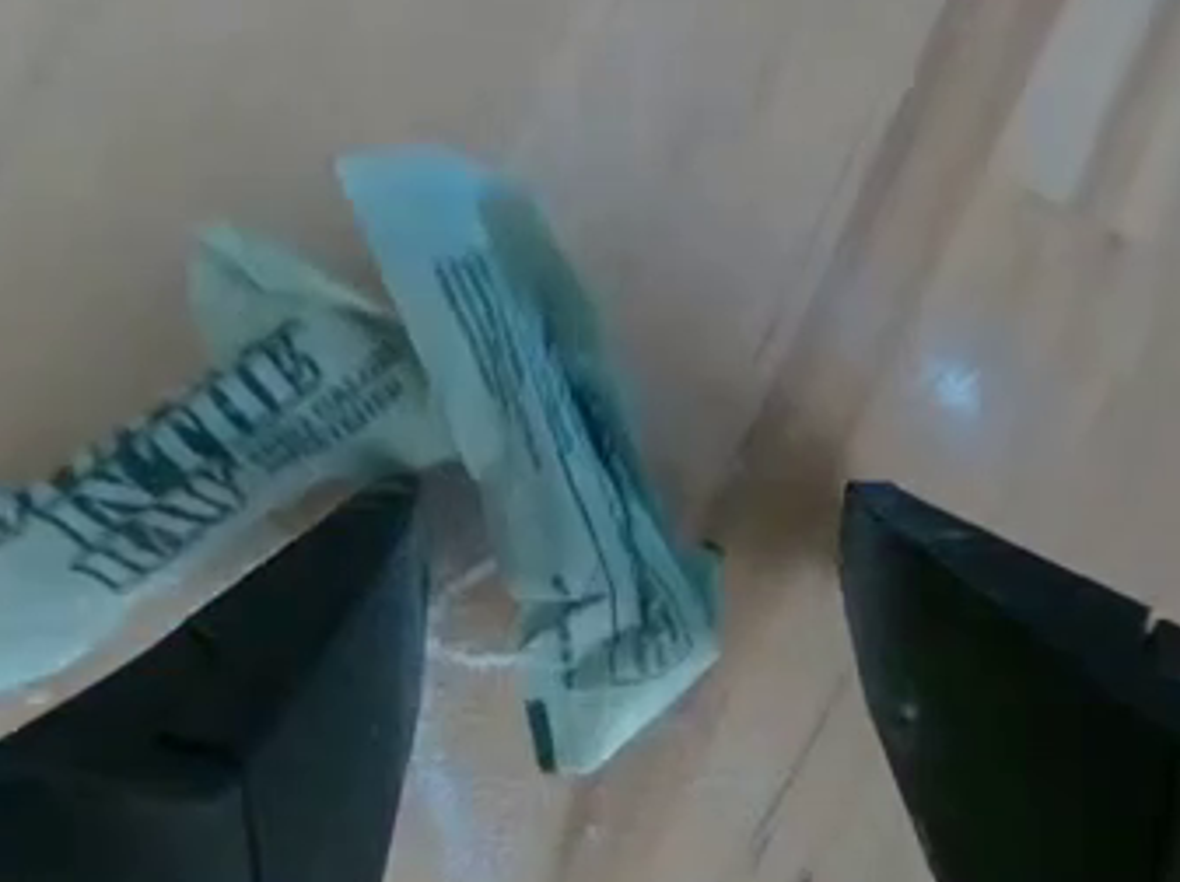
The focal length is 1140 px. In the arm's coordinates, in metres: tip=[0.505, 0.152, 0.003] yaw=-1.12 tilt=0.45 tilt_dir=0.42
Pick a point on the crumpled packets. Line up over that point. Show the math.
Crumpled packets: at (558, 575)
Spot straight below the gripper: (643, 522)
Offset right in the image ≈ -0.008 m
Offset up in the image ≈ -0.005 m
Image right, in the arm's axes = (cos(yaw), sin(yaw)) = (cos(-1.12), sin(-1.12)) = (0.436, -0.900)
Image up, in the arm's axes = (-sin(yaw), cos(yaw)) = (0.900, 0.436)
Move = offset right × image right + offset up × image up = -0.008 × (0.436, -0.900) + (-0.005) × (0.900, 0.436) = (-0.008, 0.005) m
Goal = tip + move = (0.505, 0.152) + (-0.008, 0.005) = (0.497, 0.157) m
Length of the move = √((-0.008)² + 0.005²) = 0.009 m
Lined up before the move (within 0.02 m)? 0.009 < 0.02, so yes
